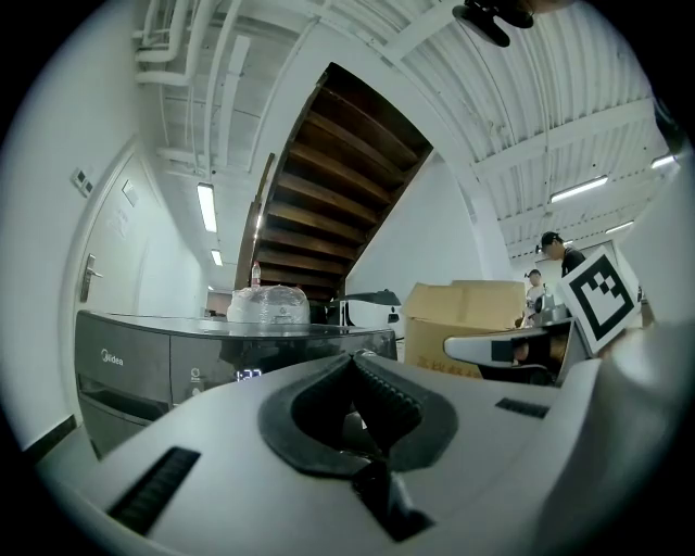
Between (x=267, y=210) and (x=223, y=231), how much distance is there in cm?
244.3

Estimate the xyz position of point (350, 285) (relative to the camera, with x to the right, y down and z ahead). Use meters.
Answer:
(0.021, 0.132, 2.255)

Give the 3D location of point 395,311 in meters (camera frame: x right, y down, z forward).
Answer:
(0.407, 0.308, 1.369)

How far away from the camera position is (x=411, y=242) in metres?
1.597

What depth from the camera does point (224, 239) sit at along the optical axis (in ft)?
10.184

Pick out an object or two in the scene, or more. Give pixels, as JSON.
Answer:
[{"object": "machine", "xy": [151, 346]}]

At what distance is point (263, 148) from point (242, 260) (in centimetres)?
119.2

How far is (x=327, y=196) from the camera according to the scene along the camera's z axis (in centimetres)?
146.6

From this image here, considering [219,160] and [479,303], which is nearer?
[479,303]

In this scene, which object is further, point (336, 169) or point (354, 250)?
point (354, 250)

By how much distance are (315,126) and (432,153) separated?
1.274 m

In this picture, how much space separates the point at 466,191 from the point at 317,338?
2493mm

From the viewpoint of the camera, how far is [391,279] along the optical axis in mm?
1736

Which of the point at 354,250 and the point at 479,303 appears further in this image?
the point at 354,250

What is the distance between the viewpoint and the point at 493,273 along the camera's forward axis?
163.2 cm

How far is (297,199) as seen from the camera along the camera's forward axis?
1412 mm

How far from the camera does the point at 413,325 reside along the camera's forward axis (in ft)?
2.581

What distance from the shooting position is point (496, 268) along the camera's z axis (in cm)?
159.9
